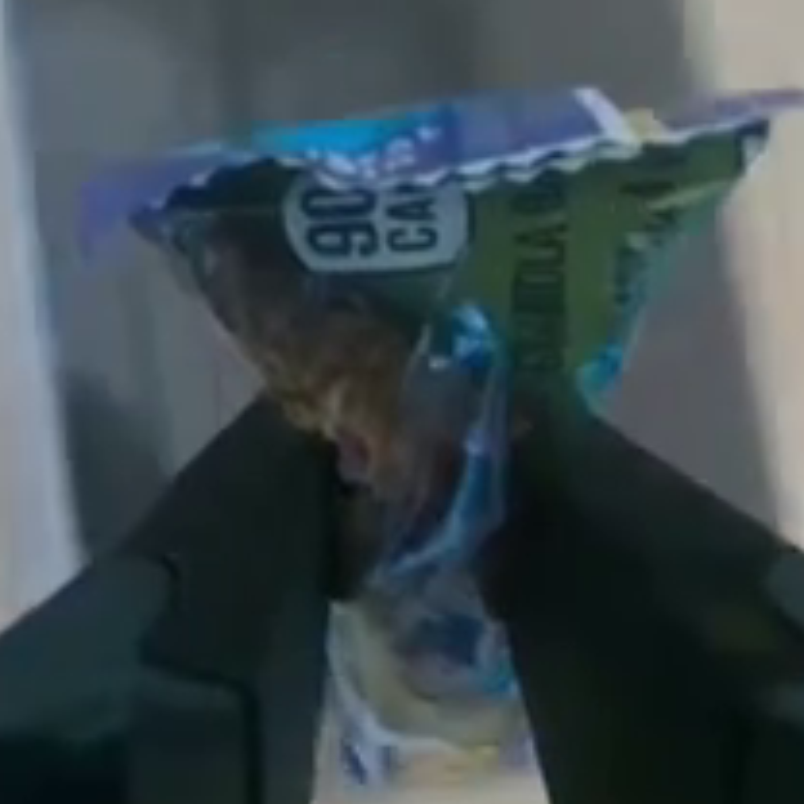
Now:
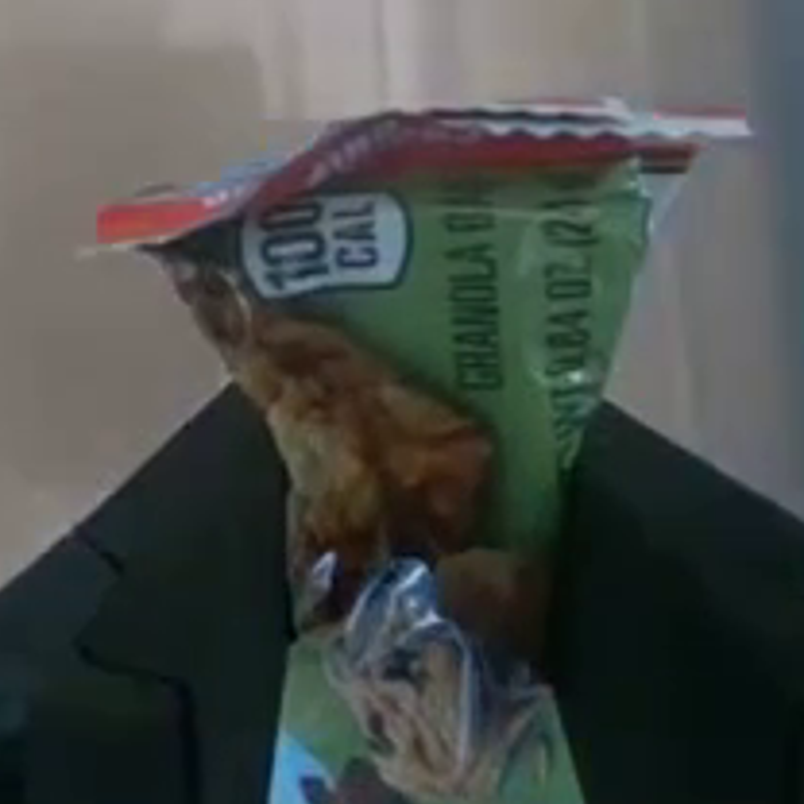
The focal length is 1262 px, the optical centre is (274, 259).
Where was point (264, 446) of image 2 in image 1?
on the gripper
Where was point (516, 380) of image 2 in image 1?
moved
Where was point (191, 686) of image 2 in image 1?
on the gripper
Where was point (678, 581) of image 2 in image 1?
on the gripper
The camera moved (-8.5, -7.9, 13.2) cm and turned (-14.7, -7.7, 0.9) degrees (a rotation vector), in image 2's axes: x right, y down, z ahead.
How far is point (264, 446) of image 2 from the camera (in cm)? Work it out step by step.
Match in image 1: it moves with the camera, so can't triangulate
Depth: about 9.4 cm
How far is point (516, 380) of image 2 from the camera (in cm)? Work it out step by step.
Match in image 1: it moved, so can't triangulate
Depth: about 8.3 cm
